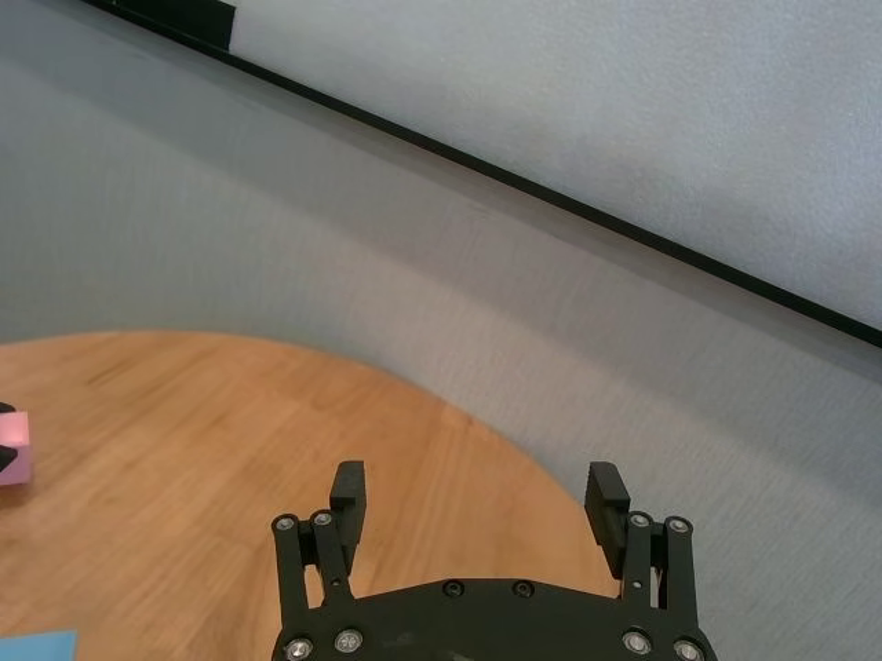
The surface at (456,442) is 0.0 centimeters above the table.
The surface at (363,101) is 25.4 centimeters above the table.
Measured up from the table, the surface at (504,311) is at 12.0 centimeters.
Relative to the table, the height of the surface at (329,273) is 6.6 centimeters.
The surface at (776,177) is 31.6 centimeters above the table.
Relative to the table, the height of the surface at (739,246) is 26.2 centimeters.
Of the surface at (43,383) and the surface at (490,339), the surface at (43,383) is lower.
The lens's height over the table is 29.3 centimeters.
